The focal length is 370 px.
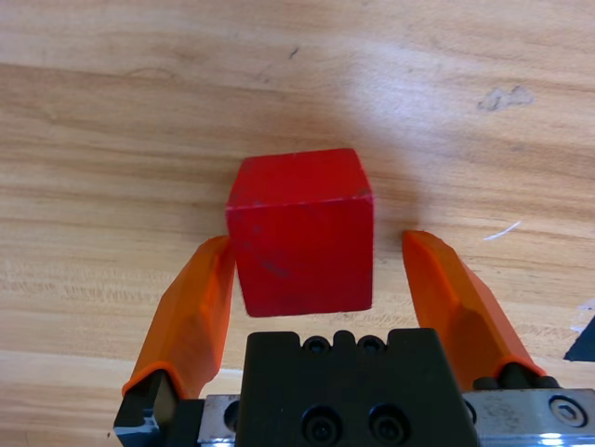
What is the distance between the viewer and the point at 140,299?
0.548 ft

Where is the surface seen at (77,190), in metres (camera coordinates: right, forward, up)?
(-0.084, 0.140, 0.014)

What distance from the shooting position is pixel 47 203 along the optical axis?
0.143m

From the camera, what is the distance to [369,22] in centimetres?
11.0

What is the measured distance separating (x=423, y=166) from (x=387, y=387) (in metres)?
0.088

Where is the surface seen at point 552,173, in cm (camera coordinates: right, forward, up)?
(9.4, 13.3, 1.9)

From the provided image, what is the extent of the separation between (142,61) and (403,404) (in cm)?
12.0

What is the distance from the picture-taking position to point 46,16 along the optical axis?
11.0 centimetres

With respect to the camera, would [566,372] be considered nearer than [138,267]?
No

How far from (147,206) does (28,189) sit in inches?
1.81

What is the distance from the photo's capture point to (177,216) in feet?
0.475

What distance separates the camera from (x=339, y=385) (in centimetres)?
6.8

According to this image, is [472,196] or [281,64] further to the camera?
[472,196]

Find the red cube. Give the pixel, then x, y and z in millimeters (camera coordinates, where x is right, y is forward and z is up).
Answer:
(299,232), at (1, 100, -2)

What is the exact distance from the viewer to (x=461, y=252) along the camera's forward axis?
151 millimetres

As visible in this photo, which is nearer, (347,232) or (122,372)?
(347,232)

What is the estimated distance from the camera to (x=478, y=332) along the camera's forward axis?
0.094 m

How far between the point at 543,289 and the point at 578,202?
0.043 meters
